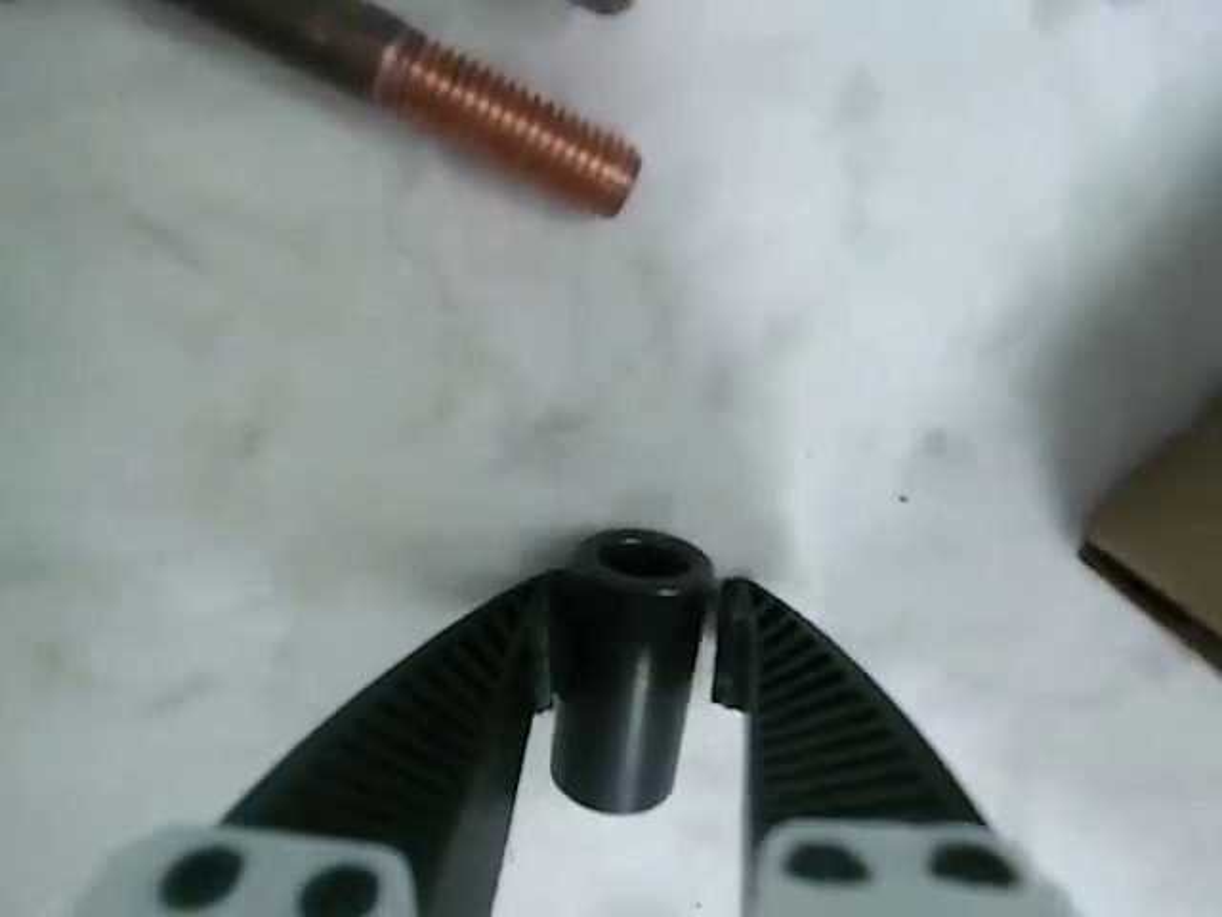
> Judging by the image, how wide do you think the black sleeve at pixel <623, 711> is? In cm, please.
2.1
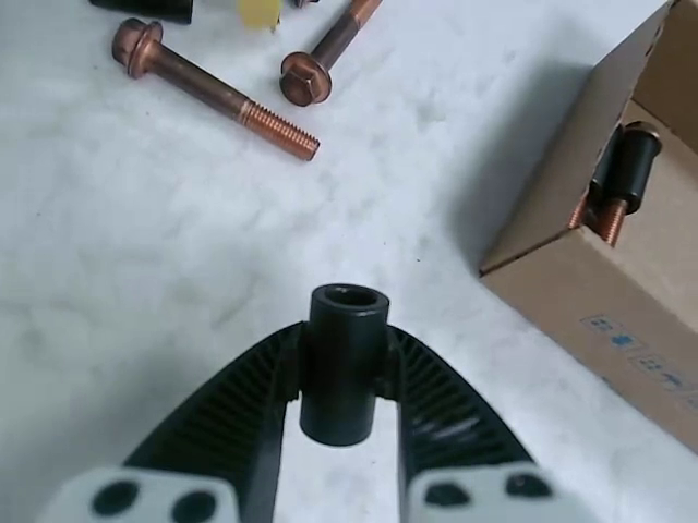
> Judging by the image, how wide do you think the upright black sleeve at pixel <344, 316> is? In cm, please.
2.1
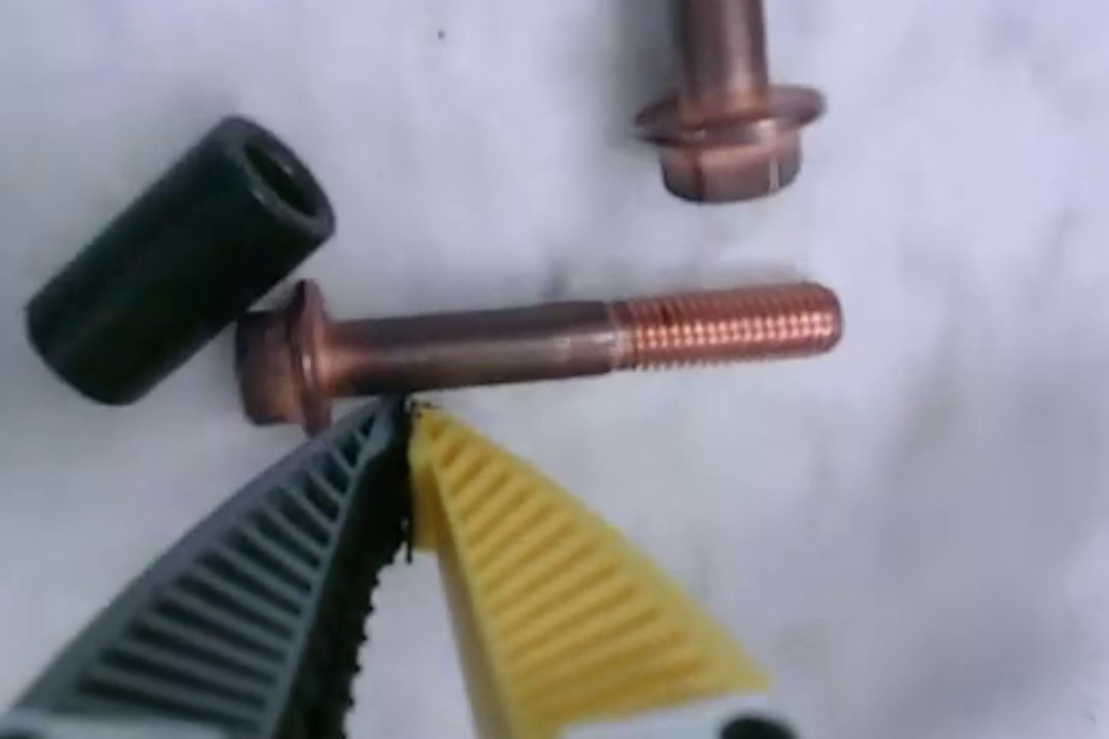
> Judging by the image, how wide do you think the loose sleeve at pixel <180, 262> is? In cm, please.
1.8
